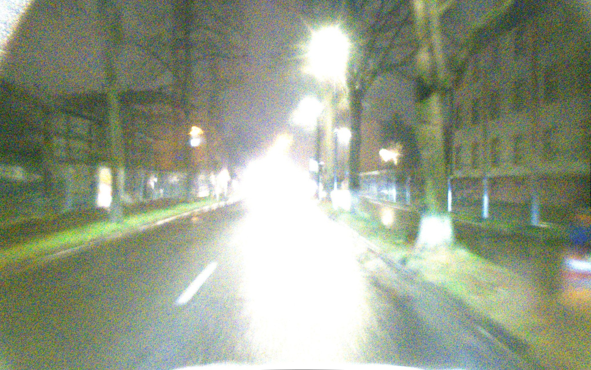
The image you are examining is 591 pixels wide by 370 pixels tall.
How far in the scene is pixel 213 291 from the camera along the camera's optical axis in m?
7.01

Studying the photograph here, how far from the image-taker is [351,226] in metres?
16.8

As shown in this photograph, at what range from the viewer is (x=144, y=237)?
1410 cm

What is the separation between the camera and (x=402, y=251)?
32.1ft

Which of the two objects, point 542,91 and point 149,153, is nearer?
point 542,91

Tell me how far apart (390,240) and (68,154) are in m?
37.7

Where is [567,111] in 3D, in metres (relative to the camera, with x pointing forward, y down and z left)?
(26.79, -3.61, -14.42)

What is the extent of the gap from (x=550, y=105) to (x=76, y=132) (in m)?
37.1

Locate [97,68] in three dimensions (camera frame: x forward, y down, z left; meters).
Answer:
(15.72, -3.41, 6.41)

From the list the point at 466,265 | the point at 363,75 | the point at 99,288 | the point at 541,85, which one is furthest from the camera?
the point at 541,85

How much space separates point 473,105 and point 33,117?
33.9 metres

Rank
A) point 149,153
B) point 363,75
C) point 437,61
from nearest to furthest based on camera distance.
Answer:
point 437,61, point 363,75, point 149,153

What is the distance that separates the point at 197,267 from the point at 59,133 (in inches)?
1392

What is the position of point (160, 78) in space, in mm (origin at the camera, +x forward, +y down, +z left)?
(31355, -6187, 8833)

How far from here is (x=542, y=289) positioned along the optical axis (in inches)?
250

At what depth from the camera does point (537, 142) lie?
29908 mm

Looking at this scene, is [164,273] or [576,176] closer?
[164,273]

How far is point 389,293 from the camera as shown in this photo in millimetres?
7109

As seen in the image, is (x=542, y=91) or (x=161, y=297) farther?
(x=542, y=91)

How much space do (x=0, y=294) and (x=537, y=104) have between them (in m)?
30.0

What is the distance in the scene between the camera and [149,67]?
2984 centimetres

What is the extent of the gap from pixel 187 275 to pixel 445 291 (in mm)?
4141

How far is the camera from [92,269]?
9057 millimetres
